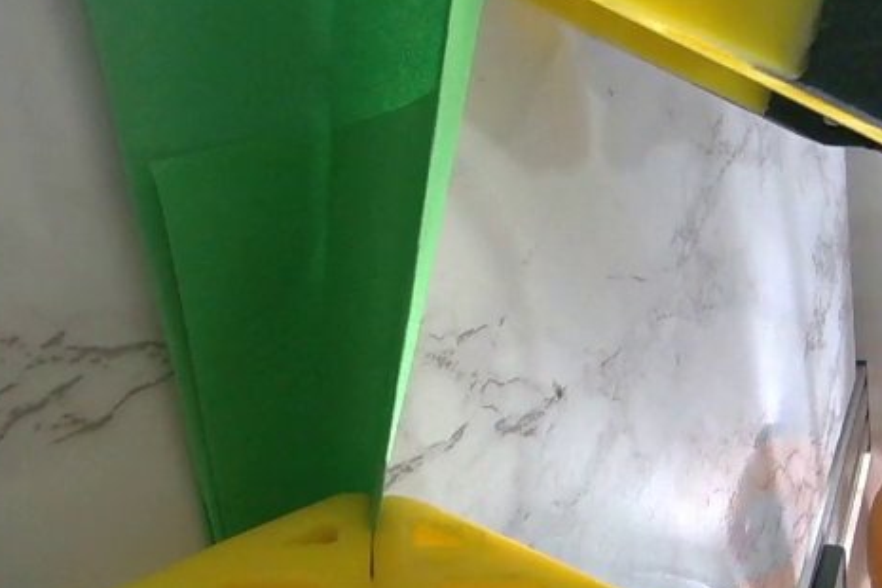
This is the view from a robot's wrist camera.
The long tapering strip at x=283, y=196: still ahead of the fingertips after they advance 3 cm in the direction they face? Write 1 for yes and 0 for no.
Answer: 0
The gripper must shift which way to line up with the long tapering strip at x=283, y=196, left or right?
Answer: Going by the photo, left.
